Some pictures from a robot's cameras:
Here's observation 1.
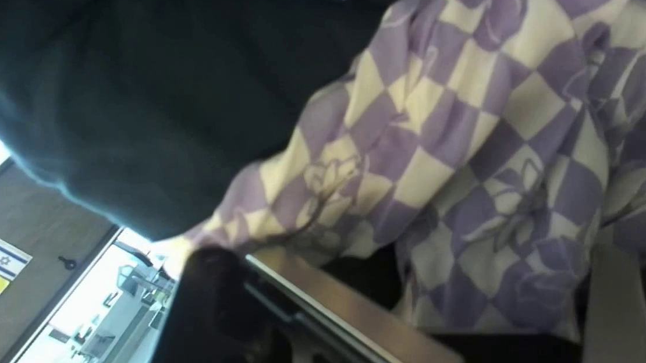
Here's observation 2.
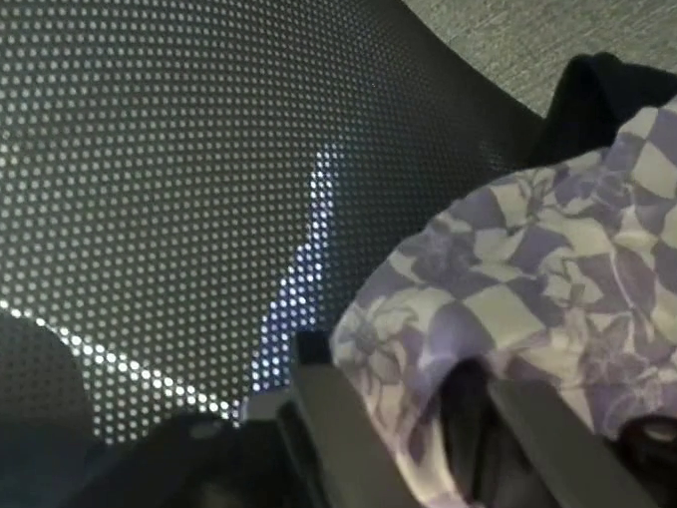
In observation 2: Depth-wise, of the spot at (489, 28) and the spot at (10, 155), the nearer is the spot at (10, 155).
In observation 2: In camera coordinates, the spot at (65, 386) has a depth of 193 mm.
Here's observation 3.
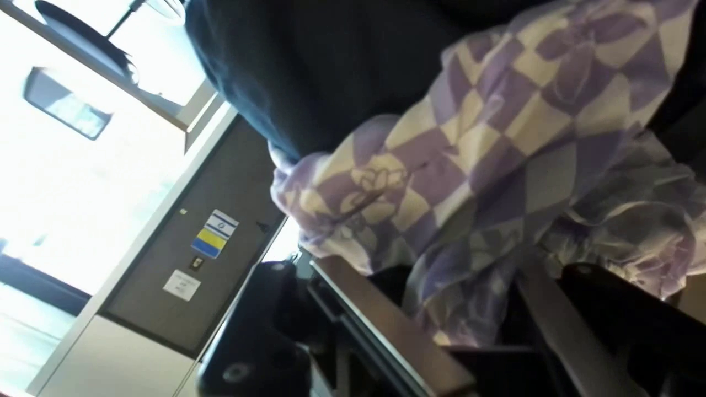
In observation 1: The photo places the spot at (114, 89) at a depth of 104 mm.
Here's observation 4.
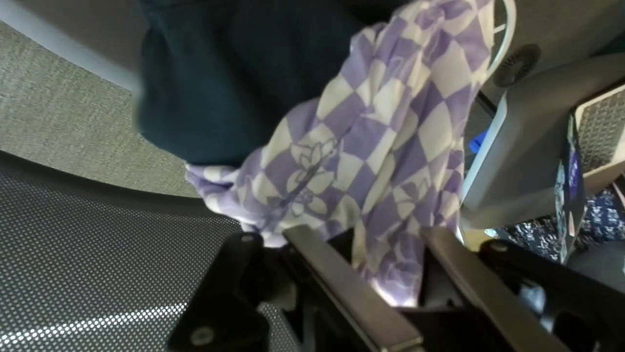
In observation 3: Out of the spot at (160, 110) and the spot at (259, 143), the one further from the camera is the spot at (259, 143).
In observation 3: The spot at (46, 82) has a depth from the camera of 2481 mm.
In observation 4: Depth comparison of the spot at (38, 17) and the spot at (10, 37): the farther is the spot at (10, 37).
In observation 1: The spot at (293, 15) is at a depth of 107 mm.
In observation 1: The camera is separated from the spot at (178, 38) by 104 mm.
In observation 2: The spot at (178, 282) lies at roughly 221 mm from the camera.
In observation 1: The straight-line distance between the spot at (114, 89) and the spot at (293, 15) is 47 mm.
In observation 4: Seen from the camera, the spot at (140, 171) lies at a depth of 1552 mm.
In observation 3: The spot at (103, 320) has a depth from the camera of 4033 mm.
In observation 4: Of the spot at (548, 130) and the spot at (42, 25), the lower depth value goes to the spot at (42, 25).
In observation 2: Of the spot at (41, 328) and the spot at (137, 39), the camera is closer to the spot at (41, 328).
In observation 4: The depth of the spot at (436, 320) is 87 mm.
